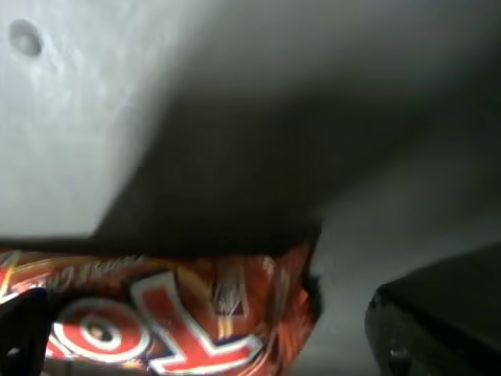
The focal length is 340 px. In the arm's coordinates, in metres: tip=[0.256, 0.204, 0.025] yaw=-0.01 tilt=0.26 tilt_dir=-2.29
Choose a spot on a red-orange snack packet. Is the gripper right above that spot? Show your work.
Red-orange snack packet: pixel (133, 304)
Going straight down, the gripper lands at: (203, 308)
Gap right in the image: about -0.017 m
Gap up in the image: about 0.008 m
Image right, in the arm's axes = (cos(yaw), sin(yaw)) = (cos(-0.01), sin(-0.01)) = (1.000, -0.010)
Image up, in the arm's axes = (-sin(yaw), cos(yaw)) = (0.010, 1.000)
Move = gap right * image right + gap up * image up = -0.017 * (1.000, -0.010) + 0.008 * (0.010, 1.000) = (-0.017, 0.008) m
Goal = tip + move = (0.256, 0.204) + (-0.017, 0.008) = (0.239, 0.212) m
Length of the move = sqrt((-0.017)^2 + 0.008^2) = 0.019 m
Lined up (within 0.02 m)? 0.019 < 0.02, so yes
